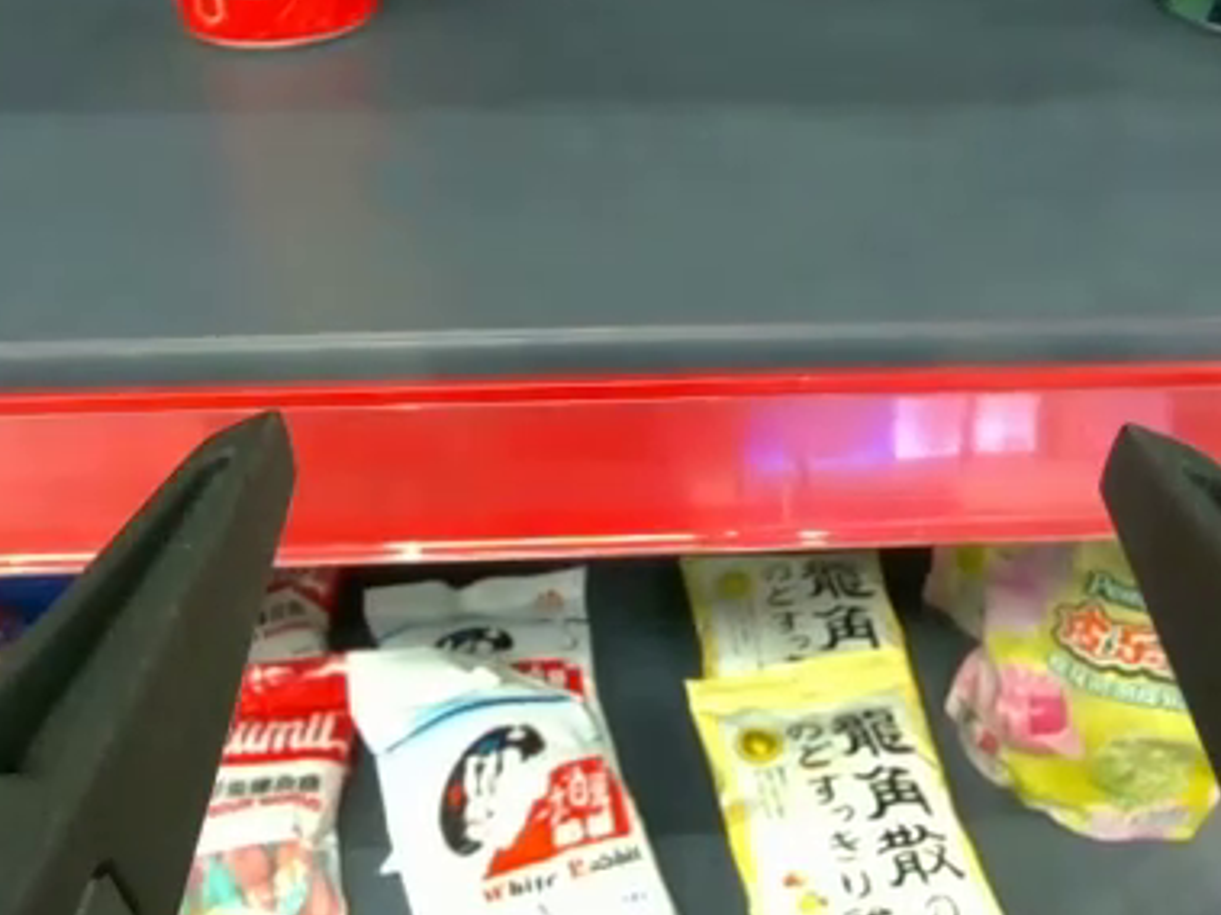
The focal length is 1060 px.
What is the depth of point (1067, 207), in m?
0.26
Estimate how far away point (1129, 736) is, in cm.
51.9
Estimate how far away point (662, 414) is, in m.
0.22
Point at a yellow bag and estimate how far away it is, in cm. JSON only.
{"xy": [874, 913], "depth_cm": 50.8}
